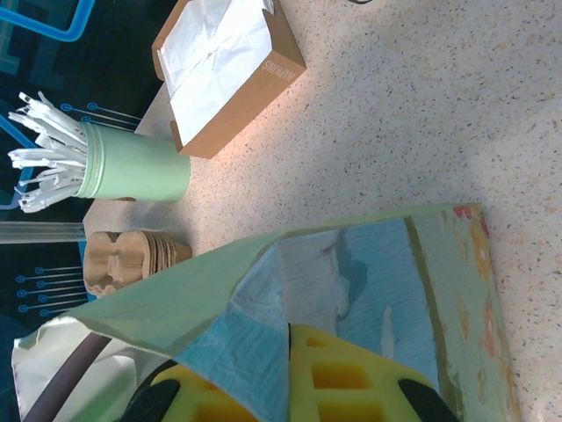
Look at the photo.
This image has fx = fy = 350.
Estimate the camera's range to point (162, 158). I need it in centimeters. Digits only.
53.0
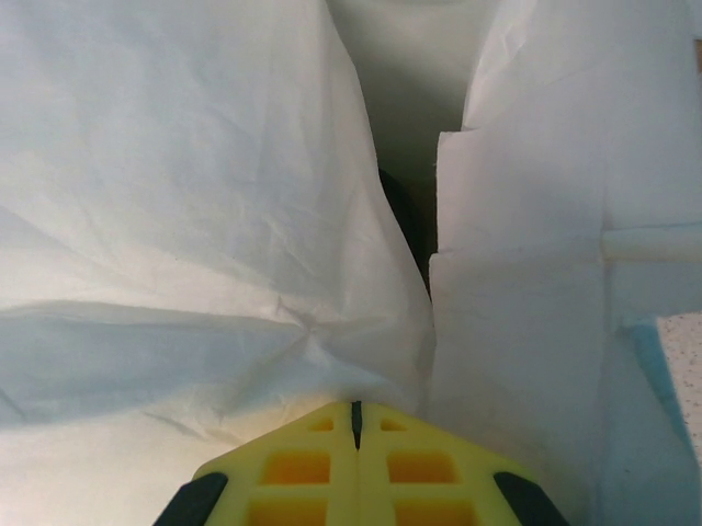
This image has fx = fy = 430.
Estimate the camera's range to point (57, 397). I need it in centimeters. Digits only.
9.0
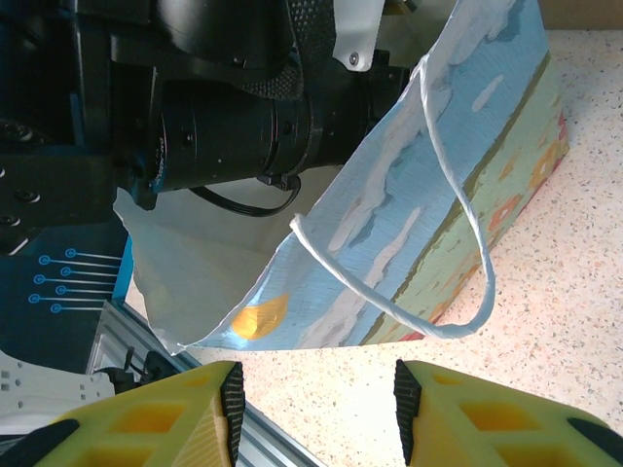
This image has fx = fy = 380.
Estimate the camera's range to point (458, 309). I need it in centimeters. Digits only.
35.0
